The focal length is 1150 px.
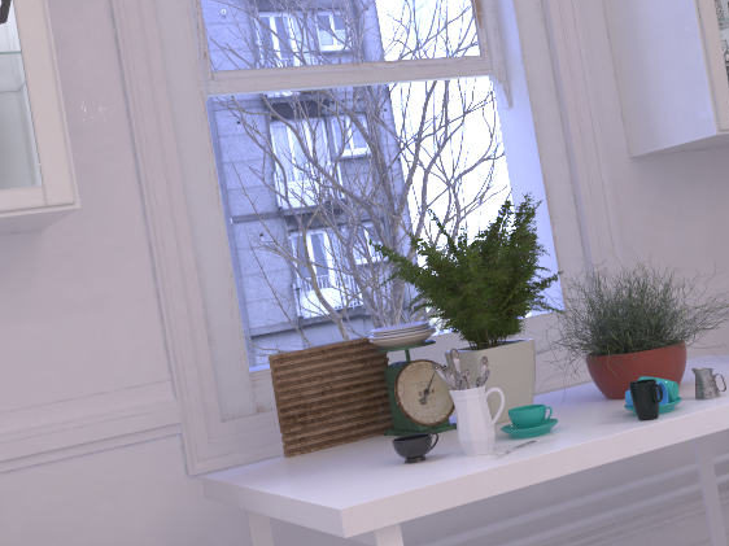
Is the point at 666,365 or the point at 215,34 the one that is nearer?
the point at 666,365

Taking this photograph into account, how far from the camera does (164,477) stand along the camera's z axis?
2.84m

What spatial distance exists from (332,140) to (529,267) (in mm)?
4322

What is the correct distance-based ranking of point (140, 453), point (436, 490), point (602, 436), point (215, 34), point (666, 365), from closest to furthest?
1. point (436, 490)
2. point (602, 436)
3. point (666, 365)
4. point (140, 453)
5. point (215, 34)

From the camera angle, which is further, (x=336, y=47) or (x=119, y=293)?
(x=336, y=47)

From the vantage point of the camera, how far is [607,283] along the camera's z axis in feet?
11.4

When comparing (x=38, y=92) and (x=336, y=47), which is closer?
(x=38, y=92)

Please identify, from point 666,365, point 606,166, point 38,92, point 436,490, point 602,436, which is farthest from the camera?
point 606,166

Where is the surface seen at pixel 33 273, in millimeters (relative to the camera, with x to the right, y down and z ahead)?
(-778, 0, 2742)

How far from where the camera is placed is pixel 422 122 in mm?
4951

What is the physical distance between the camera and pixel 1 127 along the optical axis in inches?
92.5

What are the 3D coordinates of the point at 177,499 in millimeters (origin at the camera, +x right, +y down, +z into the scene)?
(-458, 556, 2848)

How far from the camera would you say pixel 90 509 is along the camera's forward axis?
276cm

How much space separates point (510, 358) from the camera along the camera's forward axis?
261cm

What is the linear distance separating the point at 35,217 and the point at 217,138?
4121 millimetres

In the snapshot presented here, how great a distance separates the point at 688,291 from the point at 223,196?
3.45m

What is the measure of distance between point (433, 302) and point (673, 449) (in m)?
1.36

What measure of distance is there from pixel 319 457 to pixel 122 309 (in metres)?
0.64

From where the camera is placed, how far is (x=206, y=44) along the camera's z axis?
3124 millimetres

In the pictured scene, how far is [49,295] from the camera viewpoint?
2755 millimetres

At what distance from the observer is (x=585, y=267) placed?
11.5 ft

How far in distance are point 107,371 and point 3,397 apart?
0.24 meters

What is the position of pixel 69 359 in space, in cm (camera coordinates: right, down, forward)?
(-70, 21, 276)
